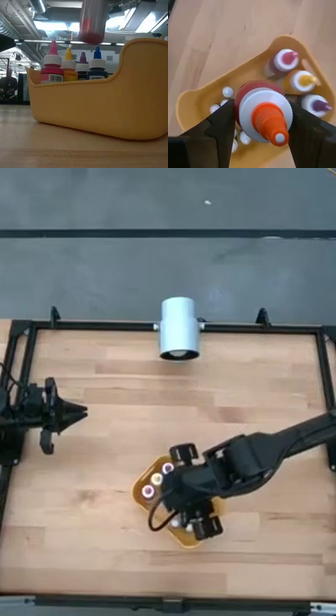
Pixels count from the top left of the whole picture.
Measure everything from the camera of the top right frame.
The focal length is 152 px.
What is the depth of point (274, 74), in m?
0.22
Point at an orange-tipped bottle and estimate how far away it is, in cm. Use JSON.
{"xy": [263, 116], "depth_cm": 6.9}
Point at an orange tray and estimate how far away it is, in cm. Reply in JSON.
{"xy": [192, 108], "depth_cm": 24.3}
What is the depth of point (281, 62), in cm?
18.4
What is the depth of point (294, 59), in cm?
18.1
